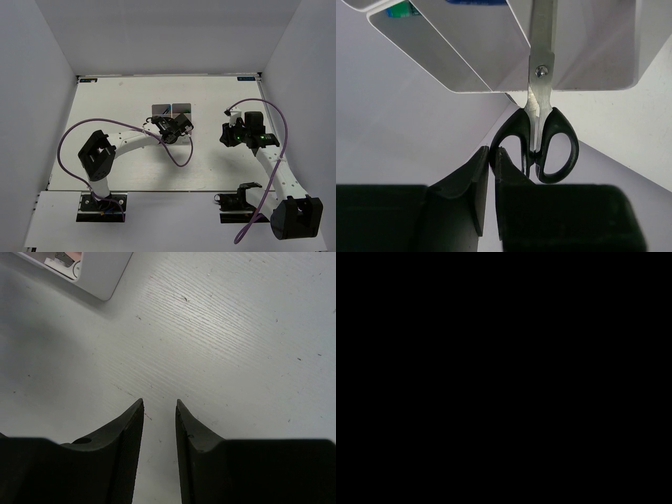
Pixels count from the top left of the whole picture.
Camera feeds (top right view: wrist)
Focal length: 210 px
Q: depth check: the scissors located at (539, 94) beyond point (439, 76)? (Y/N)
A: N
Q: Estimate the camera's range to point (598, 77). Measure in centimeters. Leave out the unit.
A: 13.4
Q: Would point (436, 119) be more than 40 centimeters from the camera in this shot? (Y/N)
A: Y
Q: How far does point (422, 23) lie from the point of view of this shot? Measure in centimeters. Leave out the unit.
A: 16.1
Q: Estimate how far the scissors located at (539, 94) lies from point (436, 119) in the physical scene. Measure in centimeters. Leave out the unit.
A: 55.1
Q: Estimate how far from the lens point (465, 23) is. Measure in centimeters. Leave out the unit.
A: 13.3
